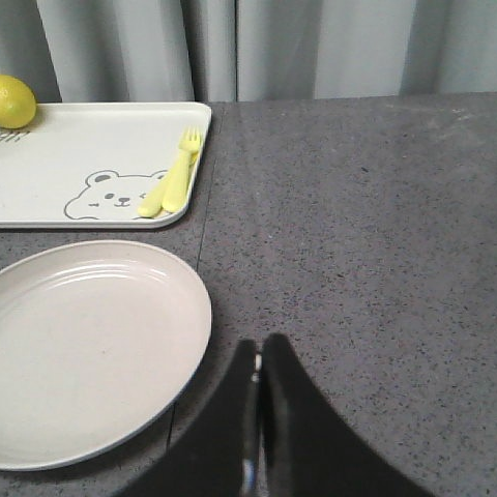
the plate seen at (x=77, y=344) approach depth from the fingertips (inches): 9.1
end effector lateral offset to the plate seen at (x=77, y=344) (inches; count right as positive): -5.5
